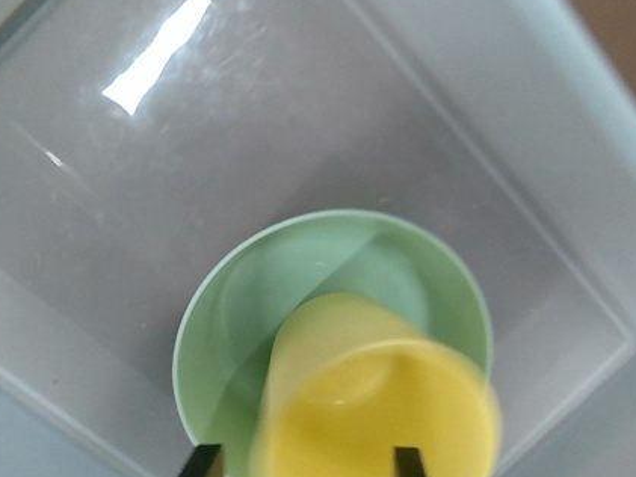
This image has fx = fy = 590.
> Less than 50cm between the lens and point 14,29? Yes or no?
Yes.
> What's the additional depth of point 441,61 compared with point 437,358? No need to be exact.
3cm.
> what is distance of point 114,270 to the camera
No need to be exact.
24cm.
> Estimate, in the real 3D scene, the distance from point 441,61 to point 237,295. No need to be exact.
13cm.
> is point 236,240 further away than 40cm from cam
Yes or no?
No.
